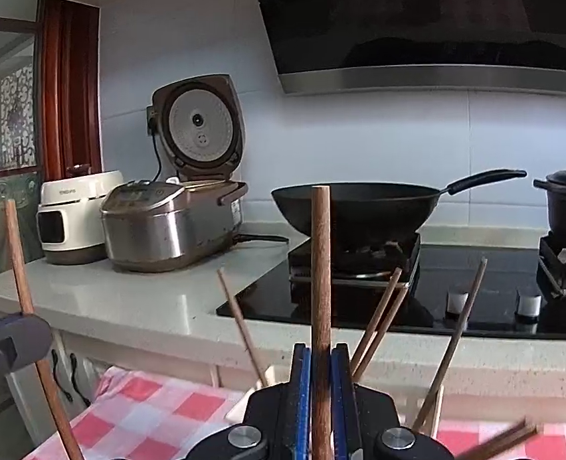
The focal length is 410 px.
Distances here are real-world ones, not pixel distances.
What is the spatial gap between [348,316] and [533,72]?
65.1cm

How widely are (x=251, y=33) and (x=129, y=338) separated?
2.777 feet

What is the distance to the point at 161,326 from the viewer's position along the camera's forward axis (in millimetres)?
576

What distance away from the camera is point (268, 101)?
106.1 centimetres

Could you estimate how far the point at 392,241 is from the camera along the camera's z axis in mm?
674

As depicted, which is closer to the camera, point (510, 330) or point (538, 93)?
point (510, 330)

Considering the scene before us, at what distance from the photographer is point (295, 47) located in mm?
857

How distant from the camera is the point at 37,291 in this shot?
78.4cm

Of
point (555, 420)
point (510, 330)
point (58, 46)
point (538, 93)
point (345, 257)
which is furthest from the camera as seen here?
point (58, 46)

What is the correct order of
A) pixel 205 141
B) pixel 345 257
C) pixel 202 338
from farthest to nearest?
pixel 205 141
pixel 345 257
pixel 202 338

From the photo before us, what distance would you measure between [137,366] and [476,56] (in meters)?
0.877

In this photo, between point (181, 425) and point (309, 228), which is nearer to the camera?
point (181, 425)

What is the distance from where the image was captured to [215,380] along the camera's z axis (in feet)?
1.865

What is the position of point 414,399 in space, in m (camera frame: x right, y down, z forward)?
(0.103, 0.135, 0.295)

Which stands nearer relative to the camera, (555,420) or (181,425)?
(555,420)

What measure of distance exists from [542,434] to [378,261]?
38.2cm

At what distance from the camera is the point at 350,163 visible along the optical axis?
1.012 meters

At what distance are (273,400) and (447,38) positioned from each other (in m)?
0.845

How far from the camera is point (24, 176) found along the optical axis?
1.334m

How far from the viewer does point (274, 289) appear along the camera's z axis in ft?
2.238

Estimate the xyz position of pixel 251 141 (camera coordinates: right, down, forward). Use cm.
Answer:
(-8.8, -24.1, 110.5)

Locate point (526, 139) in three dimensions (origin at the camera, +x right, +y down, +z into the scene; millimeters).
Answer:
(568, -226, 831)

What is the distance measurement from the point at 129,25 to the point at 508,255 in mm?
1310
